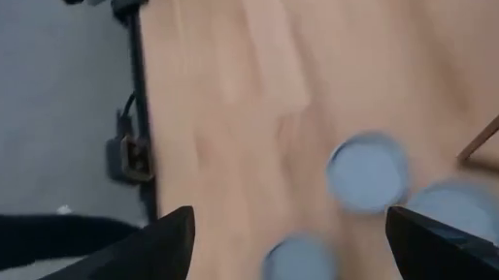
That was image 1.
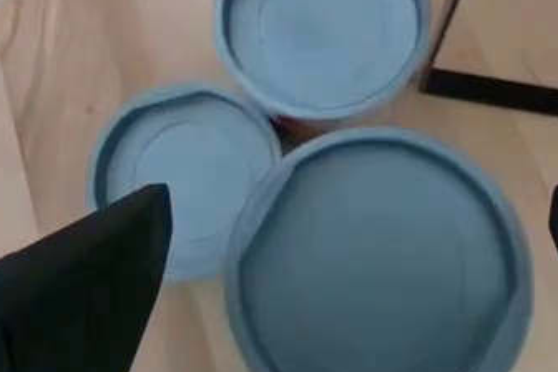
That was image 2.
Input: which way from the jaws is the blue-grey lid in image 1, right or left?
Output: right
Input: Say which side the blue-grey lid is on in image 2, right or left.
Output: right
